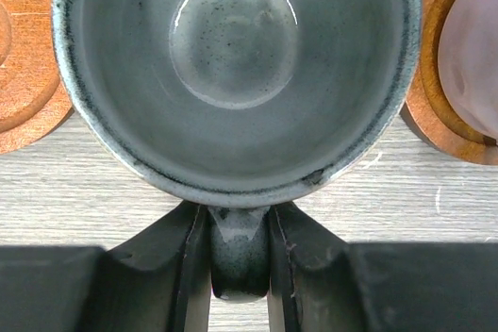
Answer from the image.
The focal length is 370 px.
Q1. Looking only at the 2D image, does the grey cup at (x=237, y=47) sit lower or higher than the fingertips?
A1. In the 2D image, the grey cup at (x=237, y=47) appears higher than the fingertips.

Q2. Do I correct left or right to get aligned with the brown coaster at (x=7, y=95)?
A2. Looks like left.

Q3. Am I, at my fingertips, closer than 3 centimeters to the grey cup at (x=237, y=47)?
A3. No

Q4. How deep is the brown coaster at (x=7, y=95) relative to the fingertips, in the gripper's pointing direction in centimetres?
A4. About 3.6 centimeters.

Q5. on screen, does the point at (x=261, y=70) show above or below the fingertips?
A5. The point at (x=261, y=70) appears above the fingertips in the photo.

